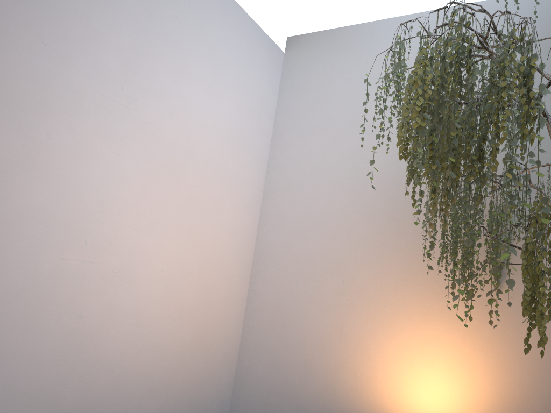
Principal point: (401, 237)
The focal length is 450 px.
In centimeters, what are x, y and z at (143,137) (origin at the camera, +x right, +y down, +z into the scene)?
(-152, -58, 263)

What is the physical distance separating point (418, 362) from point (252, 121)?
2249mm

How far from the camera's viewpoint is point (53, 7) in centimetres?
216

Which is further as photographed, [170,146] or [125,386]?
[170,146]

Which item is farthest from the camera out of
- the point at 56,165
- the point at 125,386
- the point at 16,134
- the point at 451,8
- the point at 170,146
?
the point at 451,8

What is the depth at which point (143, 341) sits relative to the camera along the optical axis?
2632 mm

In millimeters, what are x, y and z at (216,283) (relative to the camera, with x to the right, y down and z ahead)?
(-1308, 328, 3183)

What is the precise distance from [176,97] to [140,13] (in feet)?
1.59

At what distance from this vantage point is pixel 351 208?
3375mm

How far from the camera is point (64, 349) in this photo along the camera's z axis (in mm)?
2215

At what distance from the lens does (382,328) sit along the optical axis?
3.08 meters

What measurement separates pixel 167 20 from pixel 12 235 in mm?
1555

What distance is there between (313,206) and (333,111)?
801 millimetres

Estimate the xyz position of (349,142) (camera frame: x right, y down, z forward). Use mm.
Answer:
(-429, -733, 3514)

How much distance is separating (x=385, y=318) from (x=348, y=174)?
3.73 ft

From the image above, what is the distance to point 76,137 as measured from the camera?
2261mm

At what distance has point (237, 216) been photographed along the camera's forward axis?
3.38m

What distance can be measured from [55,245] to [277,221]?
156 cm

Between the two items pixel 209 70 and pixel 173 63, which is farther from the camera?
pixel 209 70

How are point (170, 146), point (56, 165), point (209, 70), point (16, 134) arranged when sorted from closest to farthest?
point (16, 134)
point (56, 165)
point (170, 146)
point (209, 70)

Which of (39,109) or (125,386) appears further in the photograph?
(125,386)

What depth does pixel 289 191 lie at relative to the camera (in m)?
3.59

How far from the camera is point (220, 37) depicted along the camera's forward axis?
3210mm
